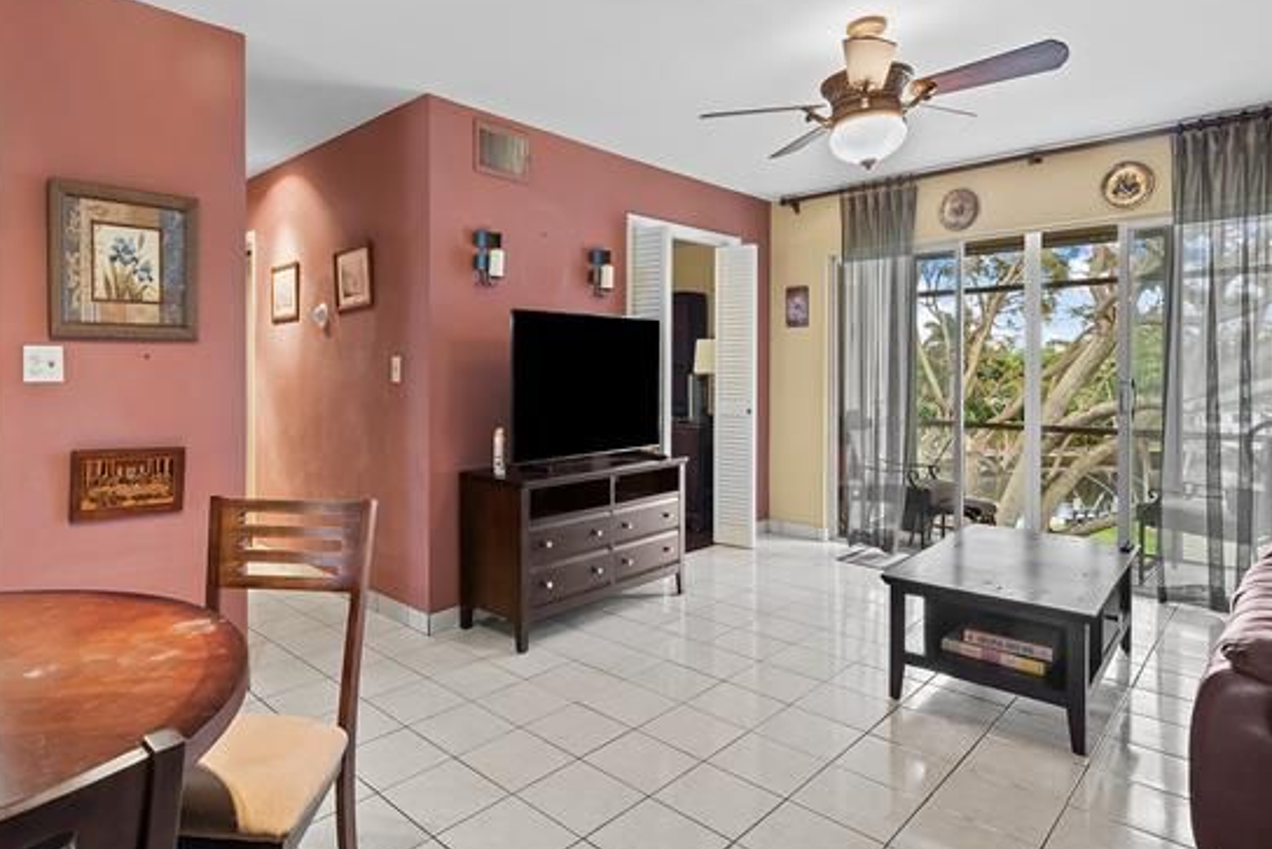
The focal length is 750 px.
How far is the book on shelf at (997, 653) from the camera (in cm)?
272.1
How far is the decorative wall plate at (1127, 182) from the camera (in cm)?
436.7
